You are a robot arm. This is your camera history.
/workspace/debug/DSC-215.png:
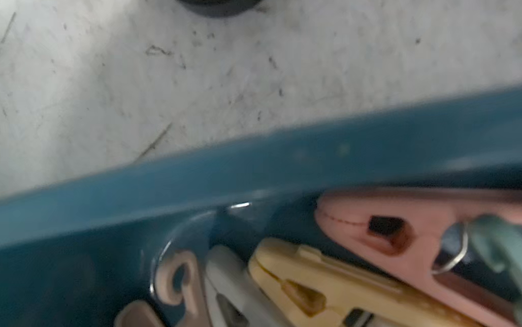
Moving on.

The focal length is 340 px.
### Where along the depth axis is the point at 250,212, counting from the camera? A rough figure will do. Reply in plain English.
Somewhere near 10 cm.

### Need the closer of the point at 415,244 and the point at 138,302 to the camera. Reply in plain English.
The point at 415,244, I think.

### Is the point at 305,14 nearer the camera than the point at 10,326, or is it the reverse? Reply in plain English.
The nearer one is the point at 10,326.

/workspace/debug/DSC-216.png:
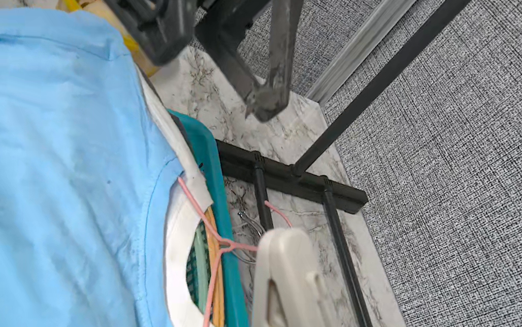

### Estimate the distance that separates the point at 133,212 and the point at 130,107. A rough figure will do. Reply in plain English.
My estimate is 9 cm.

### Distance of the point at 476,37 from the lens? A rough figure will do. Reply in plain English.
Estimated at 68 cm.

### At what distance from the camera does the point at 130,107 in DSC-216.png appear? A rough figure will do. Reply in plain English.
Looks like 31 cm.

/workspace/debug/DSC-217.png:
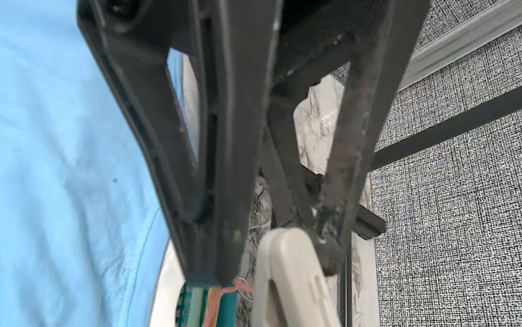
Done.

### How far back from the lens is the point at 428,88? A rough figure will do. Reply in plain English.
Roughly 80 cm from the viewpoint.

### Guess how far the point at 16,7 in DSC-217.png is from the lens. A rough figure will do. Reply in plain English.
Approximately 21 cm.

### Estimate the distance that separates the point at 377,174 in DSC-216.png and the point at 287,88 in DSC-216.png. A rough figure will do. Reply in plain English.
Around 68 cm, point to point.

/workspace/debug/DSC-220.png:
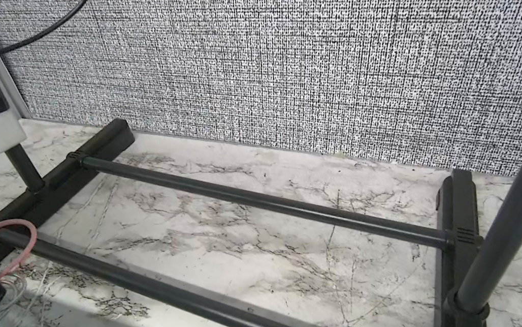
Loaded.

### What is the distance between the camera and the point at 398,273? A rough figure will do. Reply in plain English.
About 37 cm.

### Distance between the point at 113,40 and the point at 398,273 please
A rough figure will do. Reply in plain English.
I get 58 cm.

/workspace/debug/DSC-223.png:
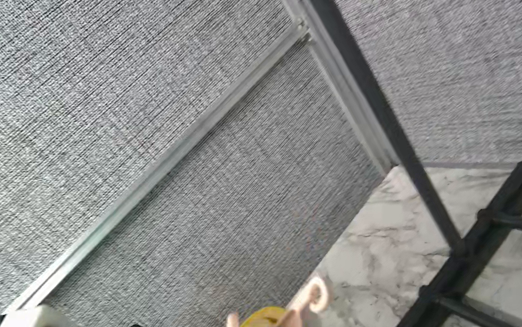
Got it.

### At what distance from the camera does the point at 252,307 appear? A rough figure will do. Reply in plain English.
It's 76 cm away.

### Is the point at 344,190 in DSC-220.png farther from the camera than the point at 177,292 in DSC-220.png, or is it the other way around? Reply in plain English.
I'd go with the point at 344,190 in DSC-220.png.

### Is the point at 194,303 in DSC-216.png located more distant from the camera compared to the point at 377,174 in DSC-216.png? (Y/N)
N

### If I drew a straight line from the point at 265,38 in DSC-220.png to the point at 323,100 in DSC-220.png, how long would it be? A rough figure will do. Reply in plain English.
Just about 12 cm.

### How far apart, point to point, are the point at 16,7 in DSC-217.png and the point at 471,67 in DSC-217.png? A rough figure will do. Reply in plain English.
approx 80 cm

